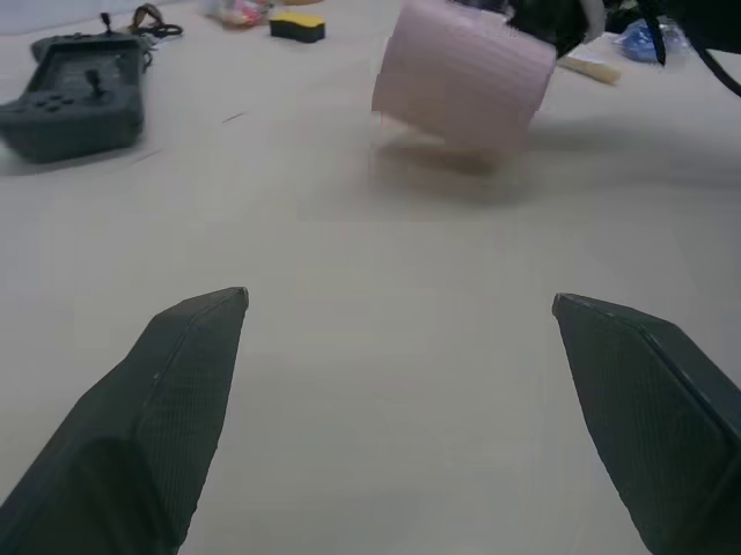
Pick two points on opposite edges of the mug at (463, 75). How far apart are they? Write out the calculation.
Real span ≈ 10.0 cm
Edge pixels: (386, 43), (538, 106)
Span in the image = √((538 - 386)² + (106 - 43)²) = 165 px
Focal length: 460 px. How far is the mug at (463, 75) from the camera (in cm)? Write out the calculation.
Depth = focal length · real span / span in the image = 460 · 10.0 / 165 = 27.9 cm
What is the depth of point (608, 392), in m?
0.080
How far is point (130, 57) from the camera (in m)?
0.428
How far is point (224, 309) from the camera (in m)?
0.090
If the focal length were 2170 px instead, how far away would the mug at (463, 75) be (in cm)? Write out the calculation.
Depth = focal length · real span / span in the image = 2170 · 10.0 / 165 = 131.5 cm
